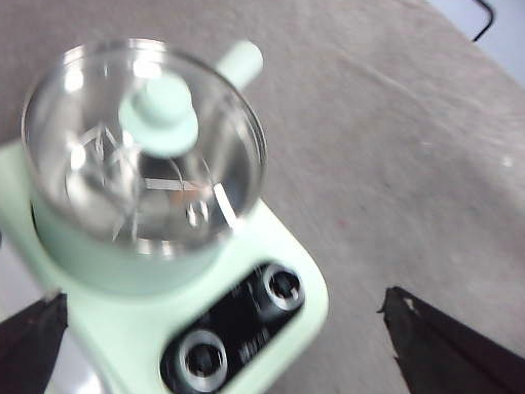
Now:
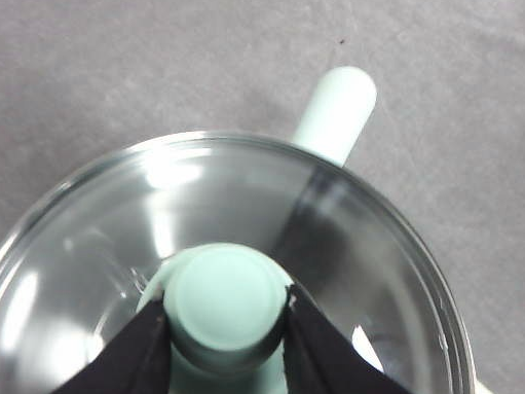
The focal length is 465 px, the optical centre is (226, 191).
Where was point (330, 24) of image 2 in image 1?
[247, 29]
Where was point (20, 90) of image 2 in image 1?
[12, 17]
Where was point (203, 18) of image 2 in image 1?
[158, 2]
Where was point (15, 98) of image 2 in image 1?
[8, 22]
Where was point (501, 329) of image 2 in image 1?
[317, 230]
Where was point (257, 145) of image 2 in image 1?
[189, 56]
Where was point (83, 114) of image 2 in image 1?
[59, 46]
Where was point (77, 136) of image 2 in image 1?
[53, 59]
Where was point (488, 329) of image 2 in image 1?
[309, 229]
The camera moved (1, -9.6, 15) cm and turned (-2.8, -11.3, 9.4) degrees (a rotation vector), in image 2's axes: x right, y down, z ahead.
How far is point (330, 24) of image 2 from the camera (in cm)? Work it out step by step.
Same point in image 1: (247, 29)
Lens distortion: small
With the camera's turn undone = (247, 29) rotated by (2.8, 11.3, -9.4) degrees = (312, -10)
Parallax in y = -10 - 24 = -34 px
Pixels from centre = -10 - 191 = -201 px
Depth = (focal length * move down - pixels from centre * move ahead) / parallax = (465 * (-9.6) - (-201) * 15) / (-34) = (-4464 - (-3015)) / (-34) = -1449 / (-34) = 42.6 cm
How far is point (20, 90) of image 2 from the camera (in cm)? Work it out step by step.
Same point in image 1: (12, 17)
Lens distortion: small
With the camera's turn undone = (12, 17) rotated by (2.8, 11.3, -9.4) degrees = (87, 33)
Parallax in x = 87 - 20 = 67 px
Pixels from centre = 87 - 226 = -139 px
Depth = (focal length * move right - pixels from centre * move ahead) / parallax = (465 * 1 - (-139) * 15) / 67 = (465 - (-2085)) / 67 = 2550 / 67 = 38.1 cm
